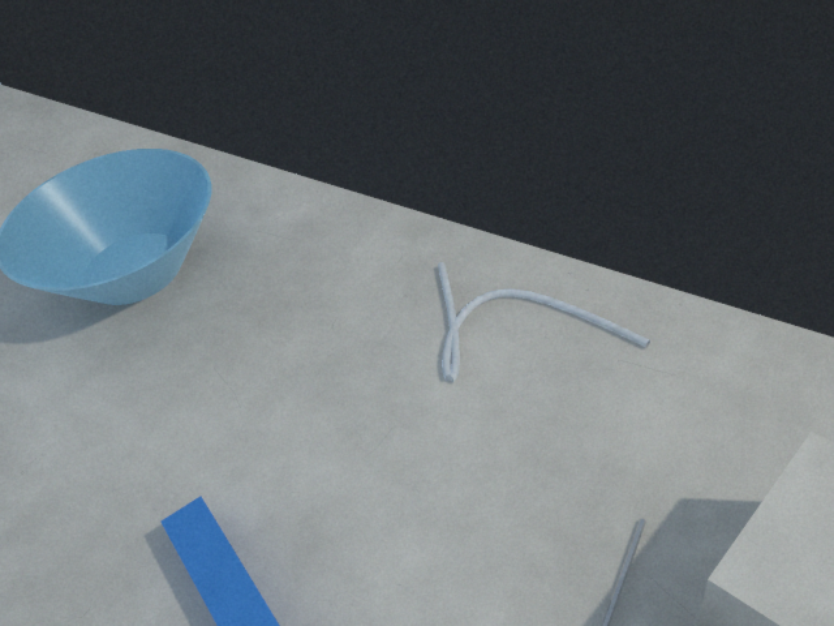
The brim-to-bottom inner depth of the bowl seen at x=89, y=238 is 5 cm.
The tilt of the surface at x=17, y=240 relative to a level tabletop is 54°.
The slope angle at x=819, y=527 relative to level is 0°.
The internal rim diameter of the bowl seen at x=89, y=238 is 15 cm.
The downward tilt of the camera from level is 45°.
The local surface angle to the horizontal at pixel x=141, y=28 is 90°.
